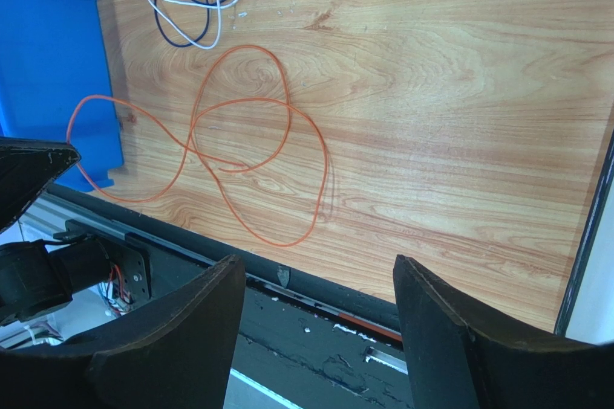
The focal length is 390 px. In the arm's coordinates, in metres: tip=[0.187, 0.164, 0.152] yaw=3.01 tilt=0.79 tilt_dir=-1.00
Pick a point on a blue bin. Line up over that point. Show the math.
Blue bin: pixel (24, 65)
Where the gripper would land: (435, 187)
Gap right in the picture ≈ -0.365 m
Gap up in the picture ≈ 0.088 m
Picture right, in the arm's axes = (cos(yaw), sin(yaw)) = (cos(3.01), sin(3.01)) = (-0.991, 0.131)
Picture up, in the arm's axes = (-sin(yaw), cos(yaw)) = (-0.131, -0.991)
Move = gap right × picture right + gap up × picture up = -0.365 × (-0.991, 0.131) + 0.088 × (-0.131, -0.991) = (0.350, -0.135) m
Target = tip + move = (0.187, 0.164) + (0.350, -0.135) = (0.537, 0.029) m
Distance to move = √(0.350² + (-0.135)²) = 0.375 m
Lined up before the move (within 0.02 m)? 0.375 ≥ 0.02, so no
